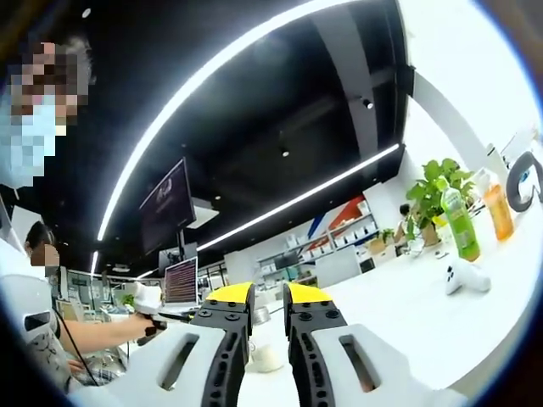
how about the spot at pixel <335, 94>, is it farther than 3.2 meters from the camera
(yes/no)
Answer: no
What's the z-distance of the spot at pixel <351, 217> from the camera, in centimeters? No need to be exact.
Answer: Looks like 496 centimeters.
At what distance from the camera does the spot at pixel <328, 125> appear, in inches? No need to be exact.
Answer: It's roughly 106 inches from the lens.
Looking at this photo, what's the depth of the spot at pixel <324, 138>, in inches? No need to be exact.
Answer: Looks like 117 inches.
